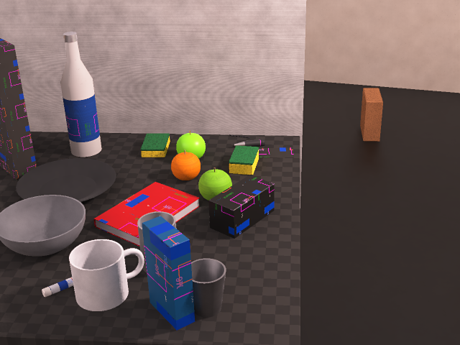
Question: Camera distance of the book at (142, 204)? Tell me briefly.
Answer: About 4.5 ft.

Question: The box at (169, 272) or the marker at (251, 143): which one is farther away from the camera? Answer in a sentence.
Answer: My answer is the marker.

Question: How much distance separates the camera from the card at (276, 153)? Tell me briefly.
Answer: 5.3 ft.

